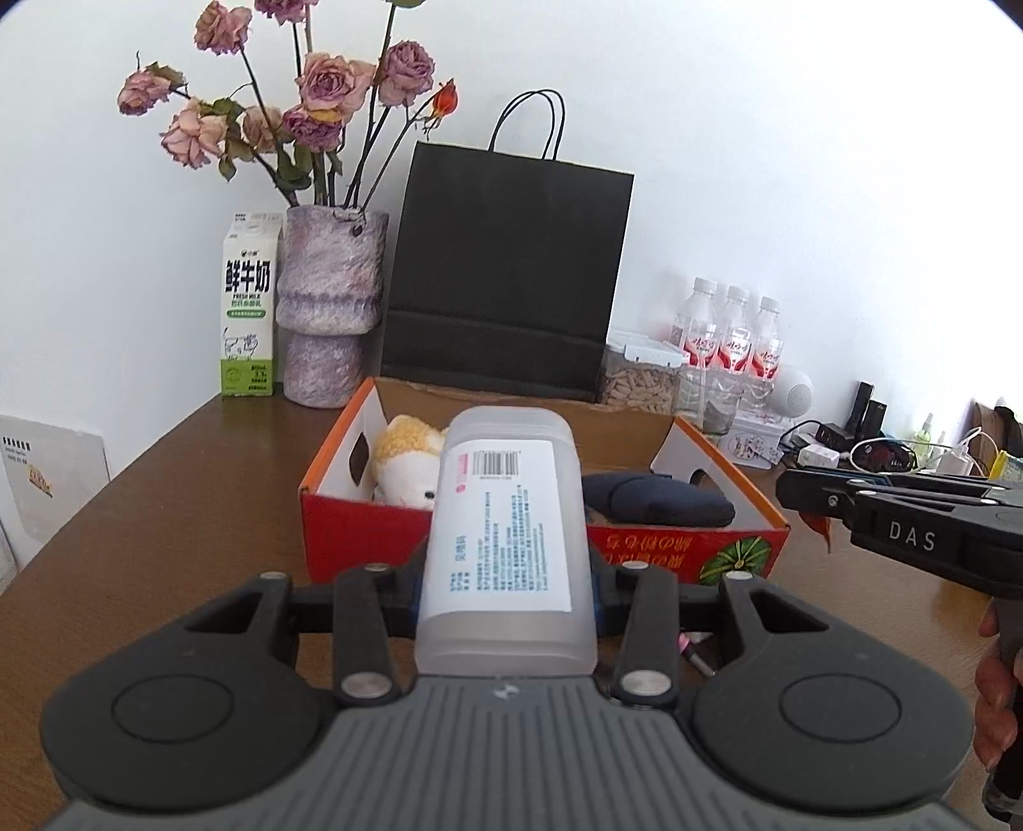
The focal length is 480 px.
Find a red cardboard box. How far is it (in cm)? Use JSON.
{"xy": [346, 529], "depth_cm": 25.8}
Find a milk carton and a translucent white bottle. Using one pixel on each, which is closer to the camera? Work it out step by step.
Milk carton: at (254, 238), depth: about 48.5 cm
Translucent white bottle: at (506, 604), depth: about 9.3 cm
Comparison: 9.3 < 48.5
Answer: translucent white bottle
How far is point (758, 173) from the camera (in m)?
0.577
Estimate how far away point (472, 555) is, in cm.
10.2
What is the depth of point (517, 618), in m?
0.091
